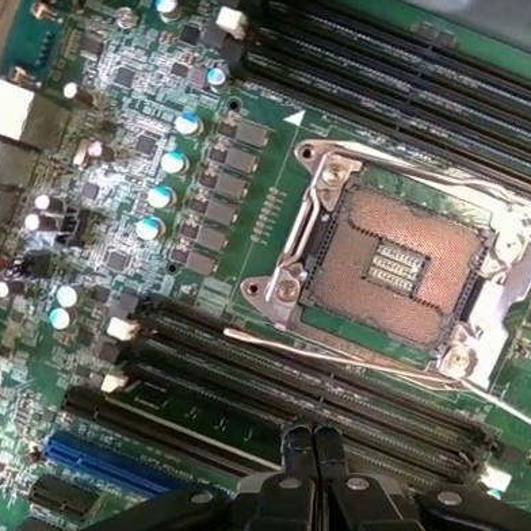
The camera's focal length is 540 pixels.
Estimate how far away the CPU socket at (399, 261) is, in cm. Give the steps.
True size ≈ 8.4 cm
Edge pixels: (295, 223), (511, 303)
Size in the image = sqrt((511 - 295)^2 + (303 - 223)^2) = 230 px
Distance from the camera = focal length * true size / size in the image = 540 * 8.4 / 230 = 19.7 cm
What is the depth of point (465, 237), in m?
0.199
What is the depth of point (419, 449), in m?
0.208
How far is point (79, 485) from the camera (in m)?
0.220
